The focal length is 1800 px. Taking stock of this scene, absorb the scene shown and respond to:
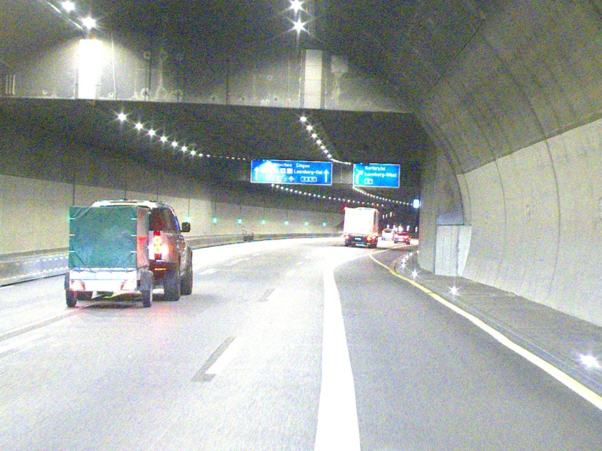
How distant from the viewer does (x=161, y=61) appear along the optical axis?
184 feet

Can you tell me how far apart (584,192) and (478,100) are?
1063 cm

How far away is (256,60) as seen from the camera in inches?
2204

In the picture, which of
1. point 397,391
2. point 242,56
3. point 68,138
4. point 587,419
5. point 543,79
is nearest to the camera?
point 587,419

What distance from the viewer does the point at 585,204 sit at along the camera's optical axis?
30681 millimetres

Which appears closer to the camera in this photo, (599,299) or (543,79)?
(599,299)

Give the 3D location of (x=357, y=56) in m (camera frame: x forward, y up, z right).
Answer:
(55.93, 5.22, 1.76)

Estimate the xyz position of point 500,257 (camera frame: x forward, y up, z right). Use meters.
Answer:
(46.51, -0.82, 5.18)

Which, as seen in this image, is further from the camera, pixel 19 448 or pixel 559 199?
pixel 559 199

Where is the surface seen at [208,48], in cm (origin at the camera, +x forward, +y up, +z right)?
(5608, 548, -286)

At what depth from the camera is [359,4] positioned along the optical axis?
43240 millimetres

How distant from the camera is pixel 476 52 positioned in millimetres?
35656

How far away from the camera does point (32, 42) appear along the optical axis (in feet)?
174

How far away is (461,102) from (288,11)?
371 inches

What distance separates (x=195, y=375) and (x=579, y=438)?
233 inches

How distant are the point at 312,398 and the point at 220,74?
133 ft

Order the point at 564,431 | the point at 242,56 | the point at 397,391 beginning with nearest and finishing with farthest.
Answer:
the point at 564,431
the point at 397,391
the point at 242,56

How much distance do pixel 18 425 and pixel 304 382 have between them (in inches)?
188

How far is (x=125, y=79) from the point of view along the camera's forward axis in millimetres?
56093

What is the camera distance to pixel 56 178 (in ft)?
248

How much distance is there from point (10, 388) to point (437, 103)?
35071mm

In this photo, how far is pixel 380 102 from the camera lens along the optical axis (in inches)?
2199

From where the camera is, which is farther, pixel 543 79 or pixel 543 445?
pixel 543 79
